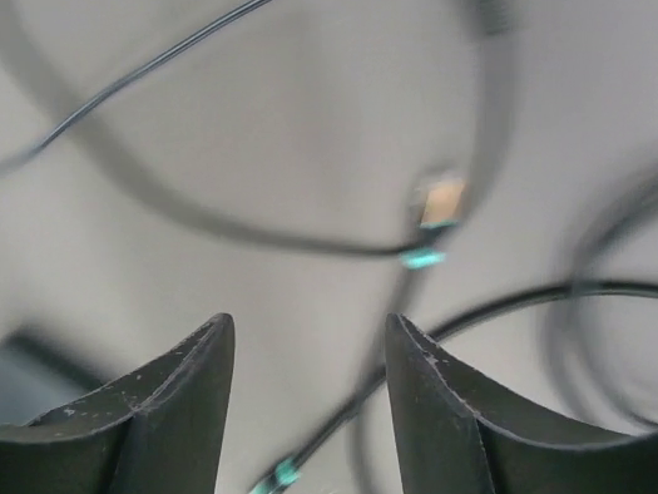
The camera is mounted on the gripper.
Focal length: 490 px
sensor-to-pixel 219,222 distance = 26.1 cm
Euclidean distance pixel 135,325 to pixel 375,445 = 15.8 cm
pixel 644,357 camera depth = 25.3 cm
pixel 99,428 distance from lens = 6.4 cm
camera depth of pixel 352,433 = 28.7 cm
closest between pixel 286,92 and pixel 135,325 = pixel 286,92
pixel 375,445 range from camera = 28.7 cm
